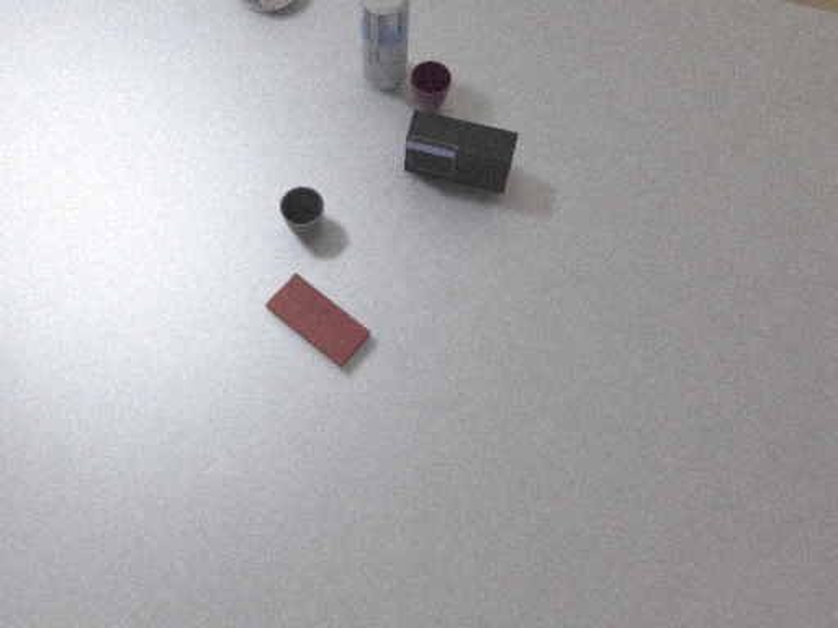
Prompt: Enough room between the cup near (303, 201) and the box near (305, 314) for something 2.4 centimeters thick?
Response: Yes

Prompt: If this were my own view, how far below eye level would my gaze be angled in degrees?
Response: 69

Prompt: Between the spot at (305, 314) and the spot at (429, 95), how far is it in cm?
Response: 28.5

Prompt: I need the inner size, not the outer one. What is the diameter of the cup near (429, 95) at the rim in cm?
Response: 4.3

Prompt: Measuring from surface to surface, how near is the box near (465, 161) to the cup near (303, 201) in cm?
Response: 10.4

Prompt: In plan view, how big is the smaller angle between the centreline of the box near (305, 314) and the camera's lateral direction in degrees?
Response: 39

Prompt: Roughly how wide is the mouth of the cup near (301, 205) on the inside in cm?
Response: 4.3

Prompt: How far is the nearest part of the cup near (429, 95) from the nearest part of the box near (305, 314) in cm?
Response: 24.7

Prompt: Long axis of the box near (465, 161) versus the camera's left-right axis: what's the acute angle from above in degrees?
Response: 13

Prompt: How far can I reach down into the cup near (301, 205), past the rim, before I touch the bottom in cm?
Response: 3.6

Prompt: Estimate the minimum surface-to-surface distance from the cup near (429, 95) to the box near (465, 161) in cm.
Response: 3.4

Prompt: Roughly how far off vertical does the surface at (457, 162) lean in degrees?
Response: 0

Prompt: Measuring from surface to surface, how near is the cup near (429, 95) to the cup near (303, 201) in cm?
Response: 16.5

